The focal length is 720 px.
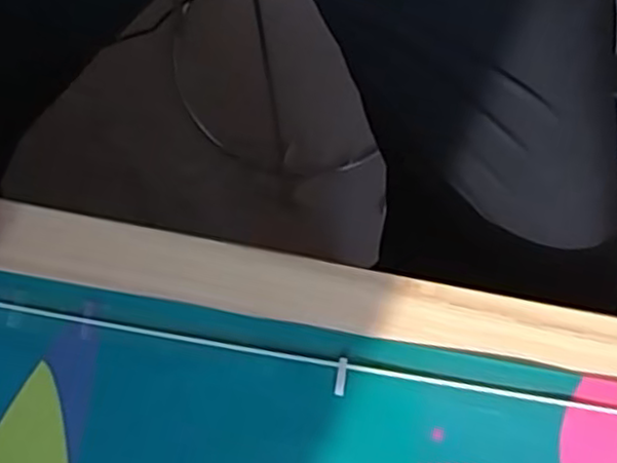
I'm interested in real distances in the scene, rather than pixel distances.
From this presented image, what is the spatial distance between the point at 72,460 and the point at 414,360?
0.538ft

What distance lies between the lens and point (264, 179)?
0.939 meters

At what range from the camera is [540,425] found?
339mm

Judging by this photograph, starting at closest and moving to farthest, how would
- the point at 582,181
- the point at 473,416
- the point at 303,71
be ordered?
the point at 473,416
the point at 582,181
the point at 303,71

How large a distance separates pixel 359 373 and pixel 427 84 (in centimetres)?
16.3

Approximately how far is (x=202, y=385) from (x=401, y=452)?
0.320 feet

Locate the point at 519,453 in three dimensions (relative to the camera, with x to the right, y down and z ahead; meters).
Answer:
(0.097, 0.101, 0.337)

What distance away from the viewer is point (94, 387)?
0.348 metres

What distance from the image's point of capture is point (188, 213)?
2.998 feet

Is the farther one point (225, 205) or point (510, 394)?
point (225, 205)

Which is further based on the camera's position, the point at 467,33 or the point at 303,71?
the point at 303,71

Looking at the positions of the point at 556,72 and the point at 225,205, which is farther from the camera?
the point at 225,205

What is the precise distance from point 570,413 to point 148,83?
28.32 inches

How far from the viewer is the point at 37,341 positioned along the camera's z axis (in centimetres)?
35.4

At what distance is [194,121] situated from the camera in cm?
93.6

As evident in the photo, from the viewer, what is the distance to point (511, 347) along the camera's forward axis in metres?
0.348

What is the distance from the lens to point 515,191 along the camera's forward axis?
380mm

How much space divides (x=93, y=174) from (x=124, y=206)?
0.053 meters

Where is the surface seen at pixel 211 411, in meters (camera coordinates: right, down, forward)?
(-0.045, 0.084, 0.346)

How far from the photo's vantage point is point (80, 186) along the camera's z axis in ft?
2.810

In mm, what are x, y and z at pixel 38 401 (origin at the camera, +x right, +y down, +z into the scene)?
(-126, 79, 349)

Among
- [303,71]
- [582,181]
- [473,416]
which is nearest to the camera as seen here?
[473,416]

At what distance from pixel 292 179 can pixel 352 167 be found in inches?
3.05
